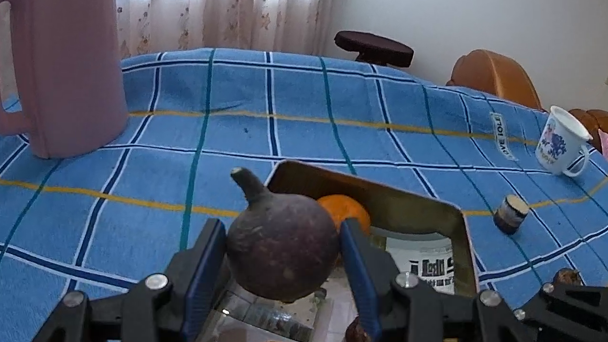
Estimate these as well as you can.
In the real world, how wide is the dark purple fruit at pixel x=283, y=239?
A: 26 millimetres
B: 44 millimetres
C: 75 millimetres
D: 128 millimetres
B

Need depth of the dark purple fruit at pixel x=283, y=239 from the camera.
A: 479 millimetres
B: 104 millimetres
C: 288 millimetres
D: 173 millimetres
B

